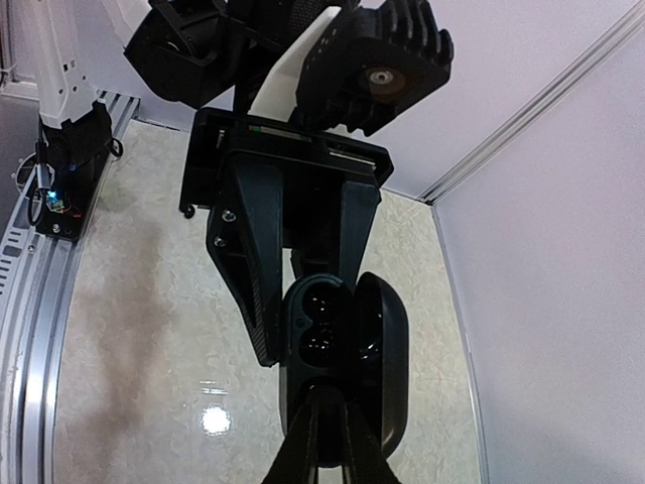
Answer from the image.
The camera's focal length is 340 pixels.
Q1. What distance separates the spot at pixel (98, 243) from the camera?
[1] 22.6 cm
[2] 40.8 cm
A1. 2

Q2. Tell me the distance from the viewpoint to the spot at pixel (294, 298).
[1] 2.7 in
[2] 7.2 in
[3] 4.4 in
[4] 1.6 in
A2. 3

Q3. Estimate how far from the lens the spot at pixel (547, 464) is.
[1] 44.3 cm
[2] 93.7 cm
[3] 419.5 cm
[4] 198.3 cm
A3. 1

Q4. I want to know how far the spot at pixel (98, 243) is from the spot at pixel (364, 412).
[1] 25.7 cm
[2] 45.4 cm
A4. 2

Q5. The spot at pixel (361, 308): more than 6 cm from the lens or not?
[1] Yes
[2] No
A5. 1

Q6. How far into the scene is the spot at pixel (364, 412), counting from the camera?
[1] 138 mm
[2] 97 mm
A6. 2

